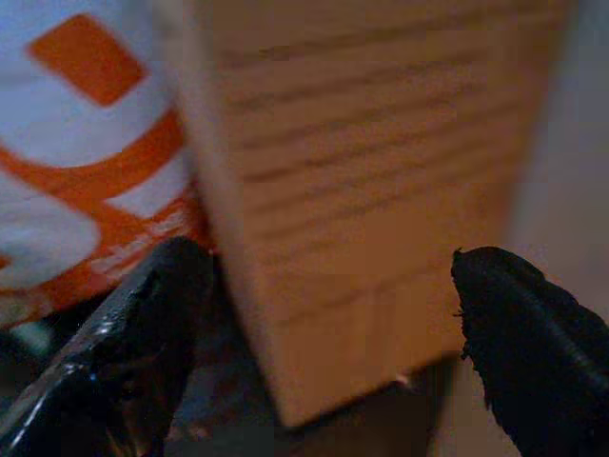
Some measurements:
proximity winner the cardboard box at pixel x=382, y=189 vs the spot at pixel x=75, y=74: cardboard box at pixel x=382, y=189
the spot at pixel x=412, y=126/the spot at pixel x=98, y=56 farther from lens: spot at pixel x=98, y=56
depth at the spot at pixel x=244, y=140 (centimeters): 13.8
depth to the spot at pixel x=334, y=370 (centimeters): 25.1
